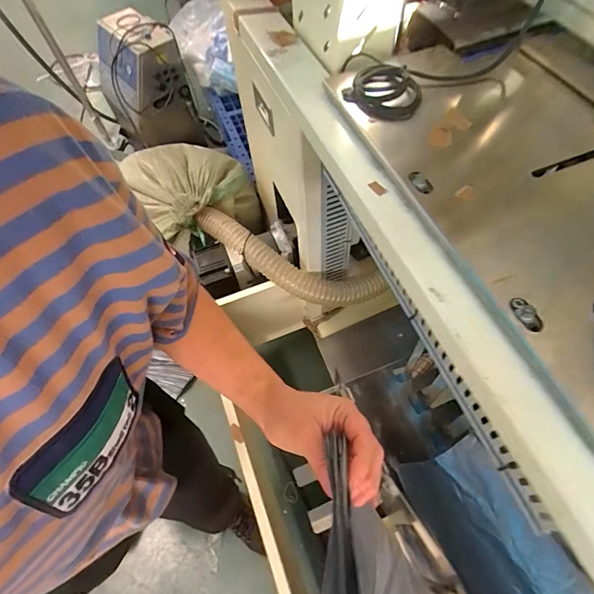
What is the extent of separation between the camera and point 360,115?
51.2 centimetres

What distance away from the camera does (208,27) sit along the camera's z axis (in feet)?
4.081

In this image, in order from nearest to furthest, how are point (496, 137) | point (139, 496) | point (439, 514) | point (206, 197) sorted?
1. point (139, 496)
2. point (439, 514)
3. point (496, 137)
4. point (206, 197)

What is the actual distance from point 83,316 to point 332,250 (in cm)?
71.9

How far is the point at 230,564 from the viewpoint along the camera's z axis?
1042 mm

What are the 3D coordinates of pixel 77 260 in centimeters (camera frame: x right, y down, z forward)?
(-12.4, -2.1, 21.4)

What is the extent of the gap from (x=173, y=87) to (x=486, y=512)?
150.0 cm

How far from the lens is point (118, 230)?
0.224m

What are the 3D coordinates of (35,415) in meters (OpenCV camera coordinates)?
(-0.151, 0.068, 0.219)

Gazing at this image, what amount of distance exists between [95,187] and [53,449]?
163mm

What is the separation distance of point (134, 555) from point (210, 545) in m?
0.211

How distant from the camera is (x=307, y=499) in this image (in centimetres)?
108.6

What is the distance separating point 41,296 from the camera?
0.669 ft

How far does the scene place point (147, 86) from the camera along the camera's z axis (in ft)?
4.221

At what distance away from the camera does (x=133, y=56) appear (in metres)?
1.238

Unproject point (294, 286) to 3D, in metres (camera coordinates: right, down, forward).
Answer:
(-0.005, -0.027, 0.932)

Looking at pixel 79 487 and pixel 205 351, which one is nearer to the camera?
pixel 79 487

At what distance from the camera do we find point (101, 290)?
235mm

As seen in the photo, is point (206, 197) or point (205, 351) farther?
point (206, 197)

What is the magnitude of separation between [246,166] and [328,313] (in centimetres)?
58.1

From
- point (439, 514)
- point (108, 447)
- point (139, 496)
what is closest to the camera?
point (108, 447)

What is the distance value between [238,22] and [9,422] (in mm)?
720

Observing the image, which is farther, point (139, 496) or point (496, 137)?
point (496, 137)
